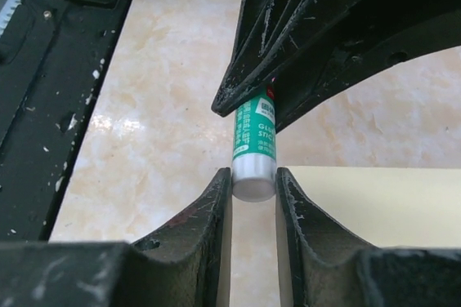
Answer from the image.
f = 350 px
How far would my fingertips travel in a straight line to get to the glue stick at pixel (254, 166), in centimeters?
0.9 centimeters
